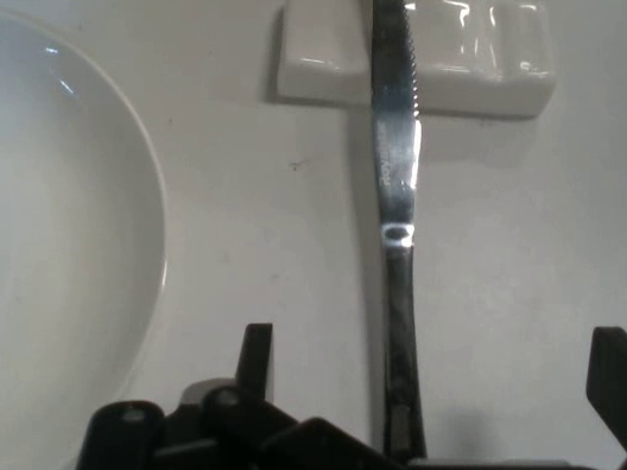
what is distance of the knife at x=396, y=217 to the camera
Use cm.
25.0 cm

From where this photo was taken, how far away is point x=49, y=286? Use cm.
23.9 cm

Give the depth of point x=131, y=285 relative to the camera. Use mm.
234 mm

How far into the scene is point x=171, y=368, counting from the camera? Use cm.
23.9 cm

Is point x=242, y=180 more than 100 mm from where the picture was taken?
yes

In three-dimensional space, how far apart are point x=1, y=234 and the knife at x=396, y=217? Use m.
0.135 m

